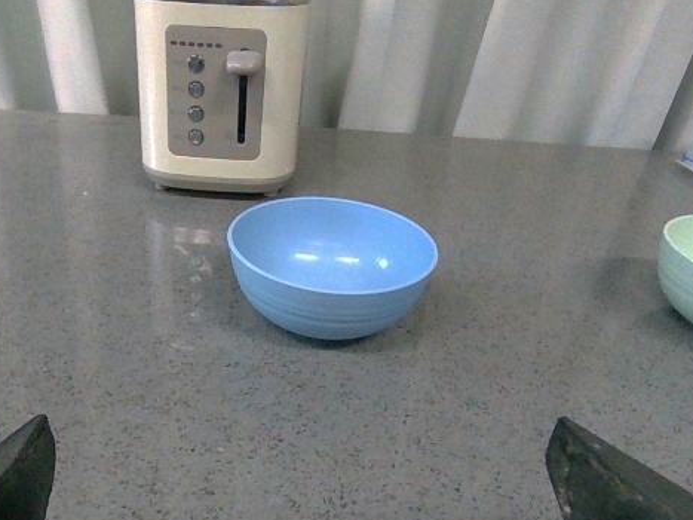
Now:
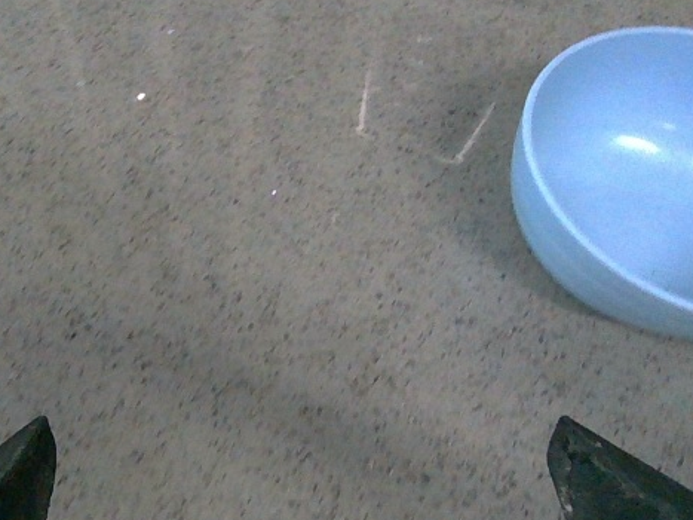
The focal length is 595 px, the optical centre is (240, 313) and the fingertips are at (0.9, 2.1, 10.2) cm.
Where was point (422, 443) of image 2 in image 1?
[213, 431]
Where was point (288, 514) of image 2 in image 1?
[120, 489]
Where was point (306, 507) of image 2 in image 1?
[133, 482]
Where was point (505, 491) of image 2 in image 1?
[276, 445]
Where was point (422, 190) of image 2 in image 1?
[192, 307]
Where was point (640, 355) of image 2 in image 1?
[348, 363]
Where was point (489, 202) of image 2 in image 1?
[237, 307]
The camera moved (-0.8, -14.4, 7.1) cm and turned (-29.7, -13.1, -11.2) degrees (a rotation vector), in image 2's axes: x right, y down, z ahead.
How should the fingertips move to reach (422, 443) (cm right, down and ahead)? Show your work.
In image 1: (213, 431)
Lens distortion: small
Without the rotation = (213, 431) rotated by (29.7, 13.1, 11.2) degrees = (362, 120)
Parallax in y = 120 - 443 = -323 px
Pixels from centre = 120 - 313 = -193 px
Depth = (focal length · move down - pixels from centre · move ahead) / parallax = (595 · (-14.4) - (-193) · 7.1) / (-323) = (-8568 - (-1370.3)) / (-323) = -7197.7 / (-323) = 22.3 cm
Right of the camera = (x - centre x) · depth / focal length = (422 - 240) · 22.3 / 595 = 6.8 cm
Down from the camera = (y - centre y) · depth / focal length = (443 - 313) · 22.3 / 595 = 4.9 cm
Offset = (right, down, depth) - fingertips = (6.8, 4.9, 22.3) - (0.9, 2.1, 10.2) = (5.9, 2.8, 12.1) cm
Between the fingers? no
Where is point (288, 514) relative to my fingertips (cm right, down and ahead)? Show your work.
In image 1: (120, 489)
Lens distortion: small
Without the rotation = (120, 489) rotated by (29.7, 13.1, 11.2) degrees = (260, 161)
Parallax in y = 161 - 514 = -353 px
Pixels from centre = 161 - 313 = -152 px
Depth = (focal length · move down - pixels from centre · move ahead) / parallax = (595 · (-14.4) - (-152) · 7.1) / (-353) = (-8568 - (-1079.2)) / (-353) = -7488.8 / (-353) = 21.2 cm
Right of the camera = (x - centre x) · depth / focal length = (288 - 240) · 21.2 / 595 = 1.7 cm
Down from the camera = (y - centre y) · depth / focal length = (514 - 313) · 21.2 / 595 = 7.2 cm
Offset = (right, down, depth) - fingertips = (1.7, 7.2, 21.2) - (0.9, 2.1, 10.2) = (0.8, 5.1, 11.0) cm
Between the fingers? no
